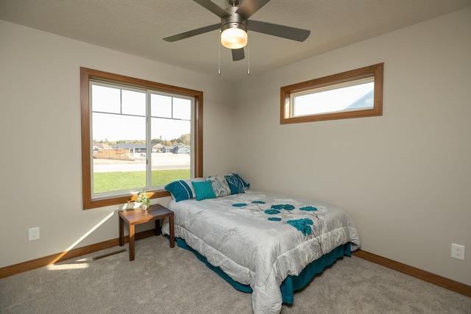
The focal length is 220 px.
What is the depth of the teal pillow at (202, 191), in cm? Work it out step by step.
Opposite edges: (191, 182), (215, 197)
True span ≈ 42.1 cm
Span in the image = sqrt((215 - 191)^2 + (197 - 182)^2) = 28 px
Depth = focal length * true span / span in the image = 220 * 42.1 / 28 = 330.8 cm
